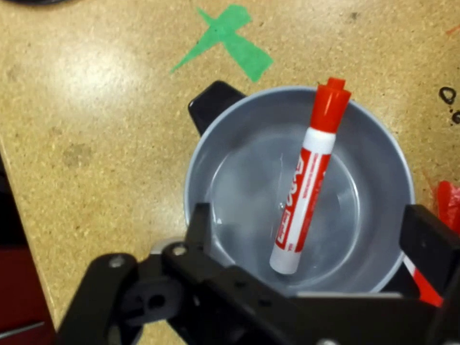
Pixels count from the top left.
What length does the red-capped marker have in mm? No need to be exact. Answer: Around 119 mm, longest side.
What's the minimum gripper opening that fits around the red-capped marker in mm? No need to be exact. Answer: Roughly 16 mm.
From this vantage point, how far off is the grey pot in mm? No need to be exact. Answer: It's 222 mm away.
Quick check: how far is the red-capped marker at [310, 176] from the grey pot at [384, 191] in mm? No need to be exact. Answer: Close to 60 mm.
